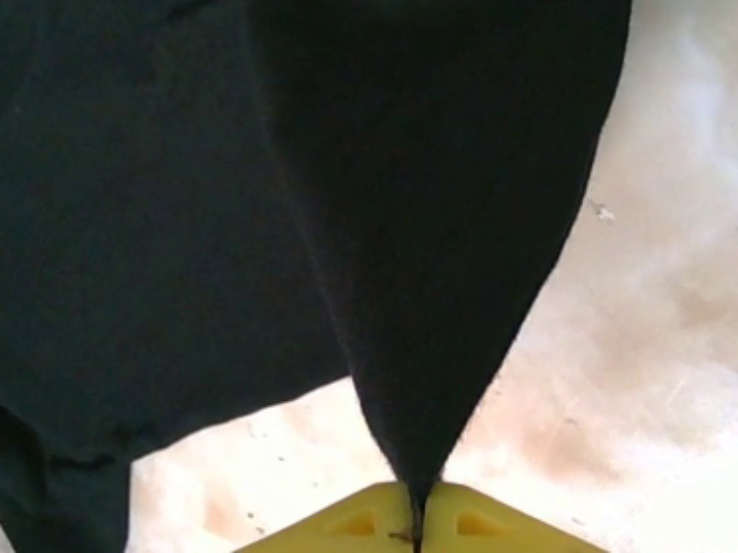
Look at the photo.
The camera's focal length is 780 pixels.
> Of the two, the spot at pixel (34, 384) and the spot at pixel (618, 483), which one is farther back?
The spot at pixel (34, 384) is more distant.
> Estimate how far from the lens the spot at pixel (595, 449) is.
Approximately 221 mm.
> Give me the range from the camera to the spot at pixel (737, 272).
Roughly 176 mm.
